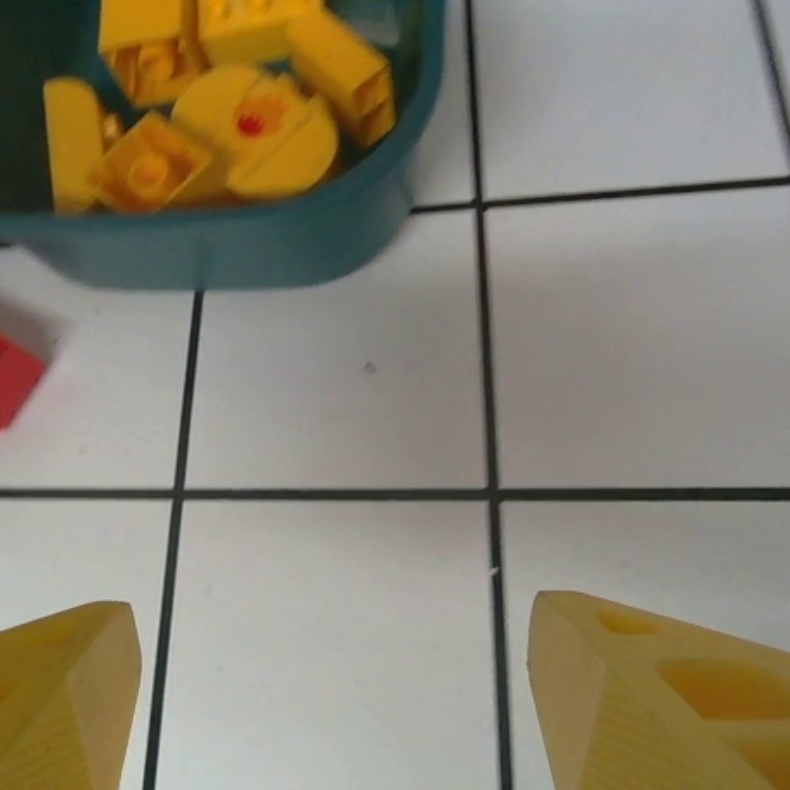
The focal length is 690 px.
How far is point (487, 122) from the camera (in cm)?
24.6
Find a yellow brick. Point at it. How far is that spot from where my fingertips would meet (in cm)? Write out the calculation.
Where the fingertips would meet: pixel (329, 634), depth ≈ 9.3 cm
Yellow brick: pixel (248, 2), depth ≈ 25.4 cm
Ahead = object depth - fingertip depth = 25.4 - 9.3 = 16.1 cm
Right of the fingertips ≈ -2.7 cm
Down from the fingertips ≈ -17.6 cm
Total distance = sqrt(ahead^2 + right^2 + down^2) = sqrt(16.1^2 + (-2.7)^2 + (-17.6)^2) = 24.0 cm
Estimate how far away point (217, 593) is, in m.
0.209
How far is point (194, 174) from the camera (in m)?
0.209
